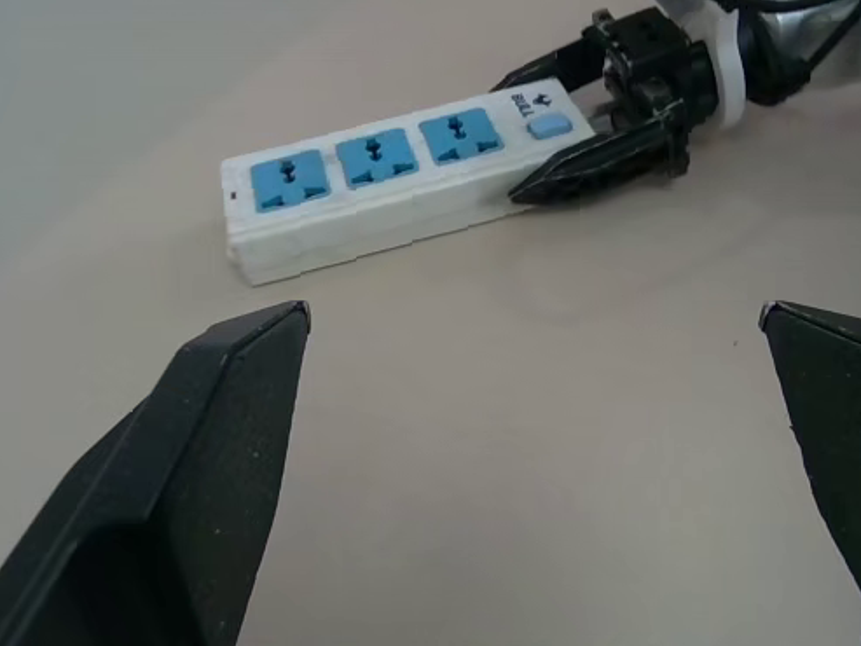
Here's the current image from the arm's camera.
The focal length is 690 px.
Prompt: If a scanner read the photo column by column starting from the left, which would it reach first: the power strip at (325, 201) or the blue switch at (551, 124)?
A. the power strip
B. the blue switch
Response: A.

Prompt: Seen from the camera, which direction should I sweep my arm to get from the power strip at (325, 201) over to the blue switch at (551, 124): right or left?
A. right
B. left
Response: A.

